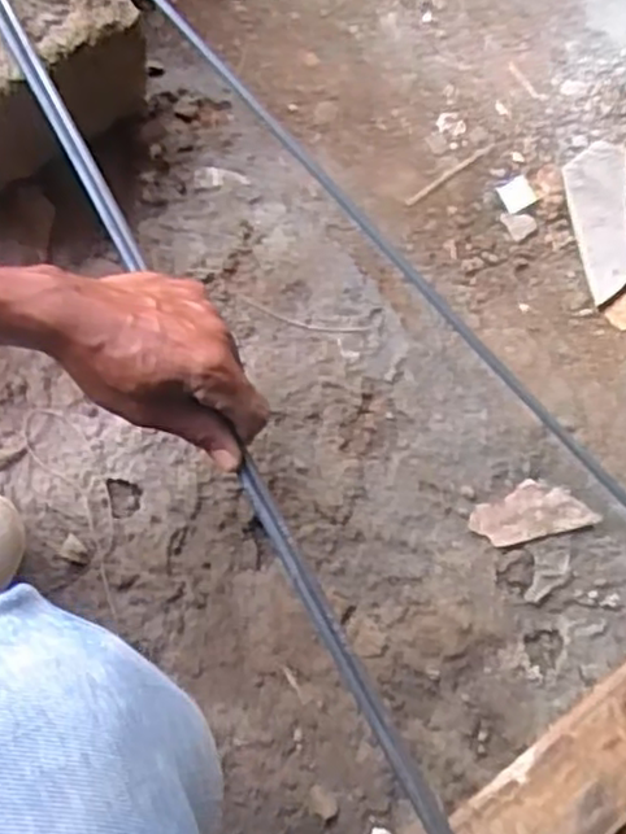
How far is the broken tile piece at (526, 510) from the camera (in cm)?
59.2
